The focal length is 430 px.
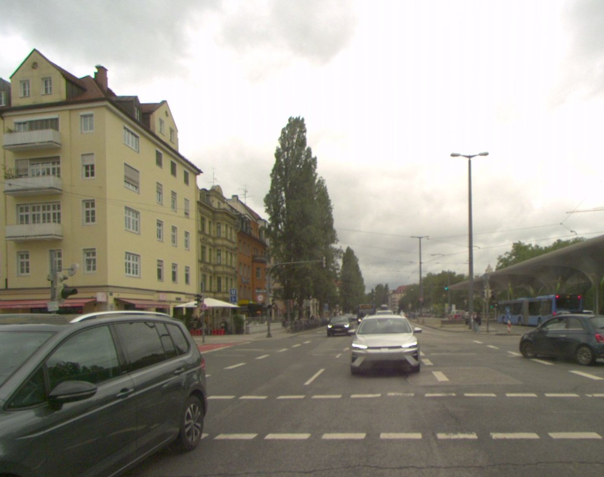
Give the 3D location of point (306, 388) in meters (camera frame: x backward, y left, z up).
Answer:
(-9.74, -0.15, -3.45)

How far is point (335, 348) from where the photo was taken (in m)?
20.6

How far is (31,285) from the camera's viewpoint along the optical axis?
37948 millimetres

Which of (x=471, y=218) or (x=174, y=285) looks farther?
(x=174, y=285)

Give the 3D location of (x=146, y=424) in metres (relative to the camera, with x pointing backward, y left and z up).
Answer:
(-4.26, 1.44, -1.78)

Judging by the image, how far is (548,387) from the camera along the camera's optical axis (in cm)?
822

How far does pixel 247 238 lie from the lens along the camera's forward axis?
69.5m

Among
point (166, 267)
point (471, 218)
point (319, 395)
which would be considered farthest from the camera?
point (166, 267)

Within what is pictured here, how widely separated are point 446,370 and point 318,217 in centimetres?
5371

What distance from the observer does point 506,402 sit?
7055 mm

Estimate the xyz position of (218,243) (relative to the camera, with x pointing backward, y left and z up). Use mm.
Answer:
(-56425, 9420, -962)

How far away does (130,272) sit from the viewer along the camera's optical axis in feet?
128

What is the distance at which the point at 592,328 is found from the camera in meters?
10.7

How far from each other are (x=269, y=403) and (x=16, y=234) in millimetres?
36151

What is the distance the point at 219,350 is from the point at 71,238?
66.4 ft

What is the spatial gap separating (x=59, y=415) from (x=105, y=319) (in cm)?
3464

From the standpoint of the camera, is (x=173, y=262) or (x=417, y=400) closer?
(x=417, y=400)

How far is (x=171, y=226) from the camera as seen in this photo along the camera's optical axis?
151ft

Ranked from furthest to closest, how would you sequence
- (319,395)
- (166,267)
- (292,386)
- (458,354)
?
(166,267) > (458,354) > (292,386) > (319,395)

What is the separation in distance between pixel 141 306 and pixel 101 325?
2930 millimetres

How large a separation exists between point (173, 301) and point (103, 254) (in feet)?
28.1

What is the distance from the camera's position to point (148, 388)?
4.49m

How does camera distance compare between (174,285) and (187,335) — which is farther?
(174,285)
